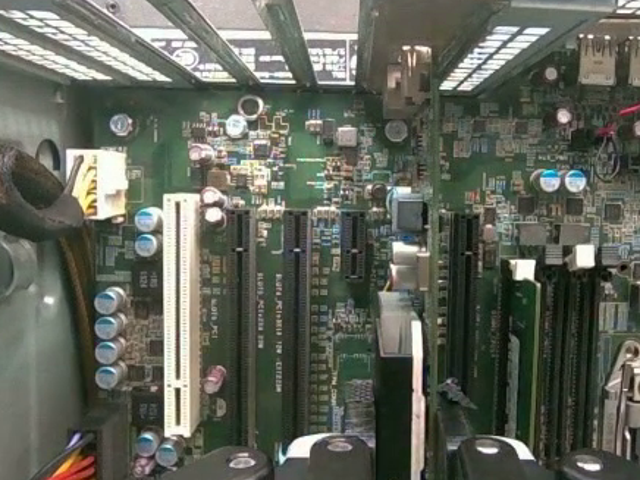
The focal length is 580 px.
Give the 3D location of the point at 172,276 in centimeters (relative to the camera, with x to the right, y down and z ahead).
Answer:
(-5.1, 1.3, 20.8)

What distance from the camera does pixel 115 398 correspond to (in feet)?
0.73

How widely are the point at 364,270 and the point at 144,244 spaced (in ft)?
0.26

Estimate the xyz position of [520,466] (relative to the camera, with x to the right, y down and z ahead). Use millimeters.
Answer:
(36, 40, 101)

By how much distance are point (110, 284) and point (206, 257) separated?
0.120ft

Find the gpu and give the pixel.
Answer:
(400, 411)

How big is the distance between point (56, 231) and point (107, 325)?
58mm

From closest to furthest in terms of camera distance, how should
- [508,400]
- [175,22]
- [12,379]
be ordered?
[175,22], [12,379], [508,400]

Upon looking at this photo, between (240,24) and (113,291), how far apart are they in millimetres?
123

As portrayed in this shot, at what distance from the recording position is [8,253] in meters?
0.18

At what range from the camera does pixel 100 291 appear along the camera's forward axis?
22.0cm

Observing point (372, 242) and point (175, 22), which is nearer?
point (175, 22)

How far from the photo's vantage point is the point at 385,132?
21.1 cm

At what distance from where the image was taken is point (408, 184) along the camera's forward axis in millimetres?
212

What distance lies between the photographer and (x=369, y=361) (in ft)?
0.72

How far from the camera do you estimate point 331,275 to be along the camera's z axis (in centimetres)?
21.7

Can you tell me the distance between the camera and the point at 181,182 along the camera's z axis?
0.22m

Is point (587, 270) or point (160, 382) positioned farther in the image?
point (160, 382)
